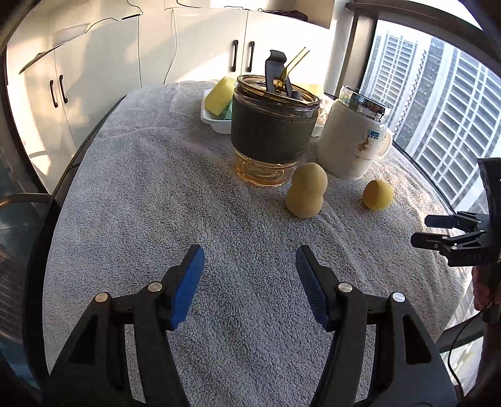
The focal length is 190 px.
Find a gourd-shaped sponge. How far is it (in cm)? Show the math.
Pixel: (306, 195)
Edge pixels: (290, 185), (323, 195)
Span in pixels = √((323 - 290)² + (195 - 185)²) = 34 px
True span ≈ 3.2 cm
Depth = focal length · true span / span in pixels = 190 · 3.2 / 34 = 17.9 cm
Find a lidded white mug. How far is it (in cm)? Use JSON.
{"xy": [354, 141], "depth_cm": 20.8}
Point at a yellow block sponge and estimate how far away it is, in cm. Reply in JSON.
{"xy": [221, 95], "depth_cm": 27.3}
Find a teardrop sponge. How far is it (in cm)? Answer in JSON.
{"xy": [377, 194], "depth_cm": 19.4}
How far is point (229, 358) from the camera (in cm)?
10.2
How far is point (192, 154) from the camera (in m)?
0.244
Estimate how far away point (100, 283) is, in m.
0.120
